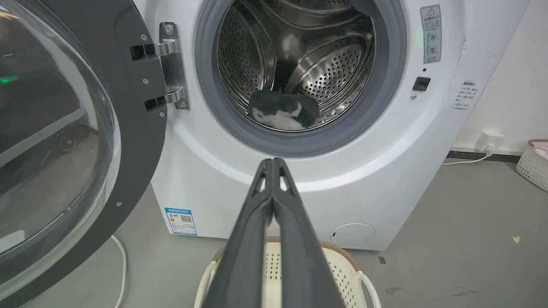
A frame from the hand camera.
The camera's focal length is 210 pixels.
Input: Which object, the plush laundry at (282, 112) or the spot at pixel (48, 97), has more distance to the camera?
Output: The plush laundry at (282, 112), by depth.
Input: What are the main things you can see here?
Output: Open front-loading washing machine, dark and light cloth item, baskets, cable, wall plug, gripper
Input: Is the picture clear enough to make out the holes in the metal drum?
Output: Yes, the image is fairly clear and the drum's holes can be made out, though it is a little soft.
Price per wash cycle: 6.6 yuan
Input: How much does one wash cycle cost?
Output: One wash cycle costs 6.6 yuan.
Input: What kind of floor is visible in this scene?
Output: It is a plain, smooth grey floor with a few small marks on it.
